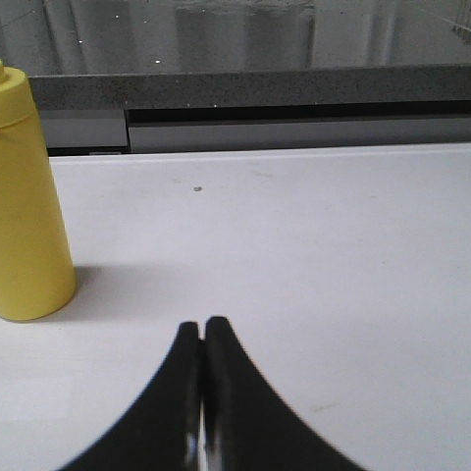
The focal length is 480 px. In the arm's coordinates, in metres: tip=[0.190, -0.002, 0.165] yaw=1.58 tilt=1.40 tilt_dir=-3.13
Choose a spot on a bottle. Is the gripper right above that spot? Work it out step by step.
Bottle: at (0, 196)
Going straight down, the gripper lands: below the picture
Error right in the picture: about -0.126 m
Error up in the picture: about 0.173 m
Picture right, in the arm's axes = (cos(yaw), sin(yaw)) = (cos(1.58), sin(1.58)) = (-0.009, 1.000)
Picture up, in the arm's axes = (-sin(yaw), cos(yaw)) = (-1.000, -0.009)
Move = error right * picture right + error up * picture up = -0.126 * (-0.009, 1.000) + 0.173 * (-1.000, -0.009) = (-0.172, -0.128) m
Target = tip + move = (0.190, -0.002) + (-0.172, -0.128) = (0.018, -0.130) m
Length of the move = sqrt((-0.172)^2 + (-0.128)^2) = 0.214 m
Lined up (within 0.02 m)? 0.214 >= 0.02, so no
